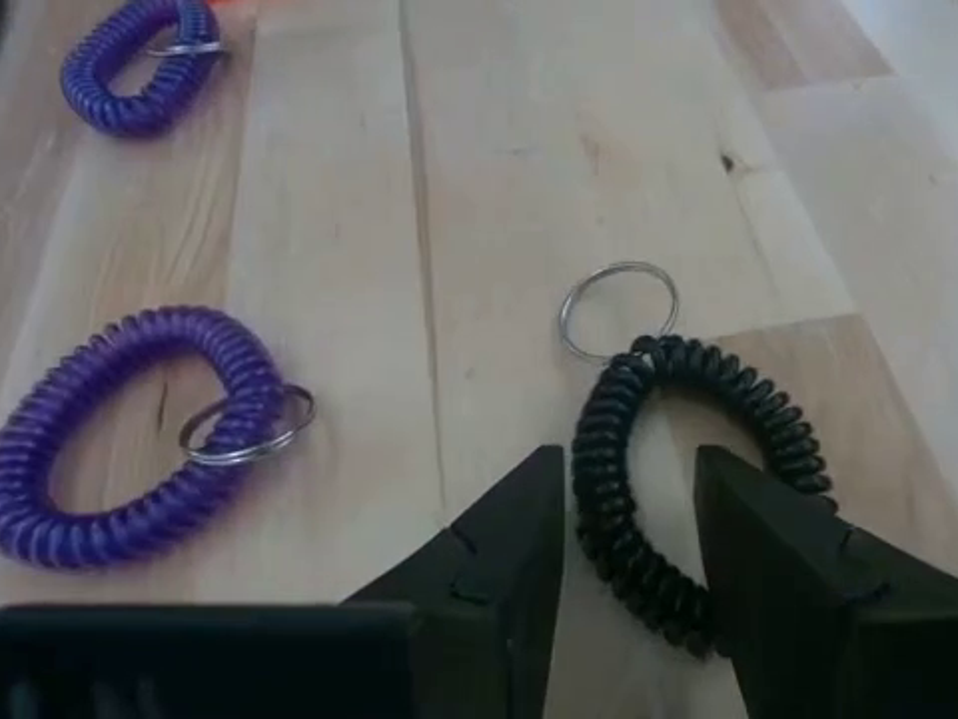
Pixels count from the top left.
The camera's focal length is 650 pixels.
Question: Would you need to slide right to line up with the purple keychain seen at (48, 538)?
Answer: No.

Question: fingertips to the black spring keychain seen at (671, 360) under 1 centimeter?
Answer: No.

